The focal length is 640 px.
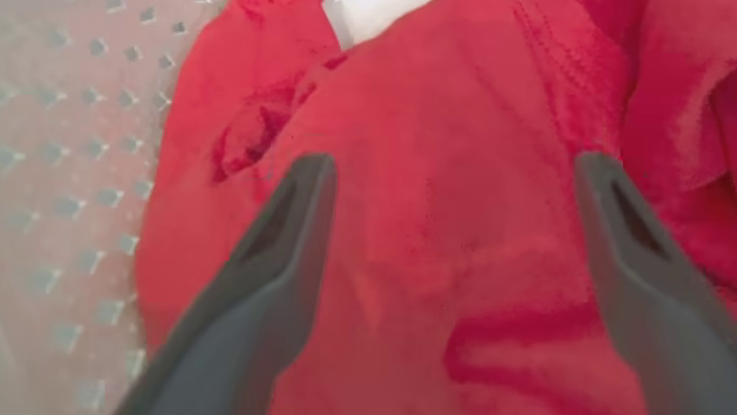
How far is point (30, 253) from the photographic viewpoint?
169 mm

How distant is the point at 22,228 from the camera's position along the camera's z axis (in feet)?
0.553

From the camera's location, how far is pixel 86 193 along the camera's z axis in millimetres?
185

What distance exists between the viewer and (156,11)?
190 mm

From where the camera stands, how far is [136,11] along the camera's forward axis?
0.185m

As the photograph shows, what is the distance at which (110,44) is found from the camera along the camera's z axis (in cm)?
18.5

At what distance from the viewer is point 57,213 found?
17.8 centimetres

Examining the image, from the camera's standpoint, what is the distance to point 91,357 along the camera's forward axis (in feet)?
0.578

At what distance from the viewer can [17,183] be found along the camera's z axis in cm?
16.8
